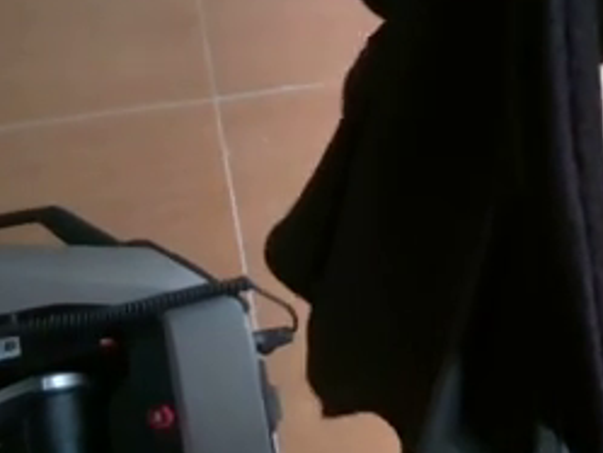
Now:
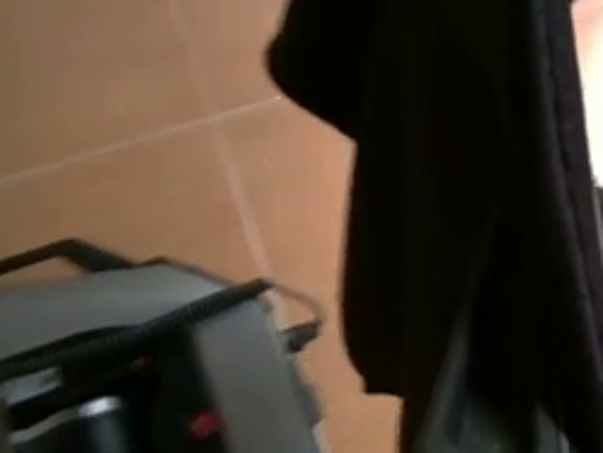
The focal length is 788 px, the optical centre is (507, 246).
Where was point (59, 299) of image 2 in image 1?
[32, 266]
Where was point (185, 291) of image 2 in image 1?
[164, 279]
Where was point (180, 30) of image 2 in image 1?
[194, 5]
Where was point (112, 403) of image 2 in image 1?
[74, 379]
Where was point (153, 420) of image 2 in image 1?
[112, 404]
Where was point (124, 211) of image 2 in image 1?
[110, 180]
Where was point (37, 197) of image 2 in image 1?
[23, 152]
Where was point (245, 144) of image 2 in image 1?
[243, 130]
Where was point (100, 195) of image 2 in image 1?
[88, 159]
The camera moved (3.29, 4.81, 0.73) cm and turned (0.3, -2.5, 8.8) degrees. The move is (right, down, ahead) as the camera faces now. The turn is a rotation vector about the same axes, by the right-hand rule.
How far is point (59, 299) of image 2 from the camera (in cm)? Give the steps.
Match in image 1: (32, 266)
Lens distortion: small
Corrected for the turn = (32, 266) rotated by (-0.3, 2.5, -8.8) degrees = (86, 338)
Disparity in y = 338 - 299 = 39 px
Pixels from centre = 338 - 246 = 92 px
Depth = (focal length * move down - pixels from centre * move ahead) / disparity = (788 * 4.81 - 92 * 0.73) / 39 = (3790.28 - 67.16) / 39 = 3723.12 / 39 = 95.5 cm
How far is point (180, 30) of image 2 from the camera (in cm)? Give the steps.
Match in image 1: (194, 5)
Lens distortion: small
Corrected for the turn = (194, 5) rotated by (-0.3, 2.5, -8.8) degrees = (201, 61)
Disparity in y = 61 - 30 = 31 px
Pixels from centre = 61 - 246 = -185 px
Depth = (focal length * move down - pixels from centre * move ahead) / disparity = (788 * 4.81 - (-185) * 0.73) / 31 = (3790.28 - (-135.05)) / 31 = 3925.33 / 31 = 126.6 cm
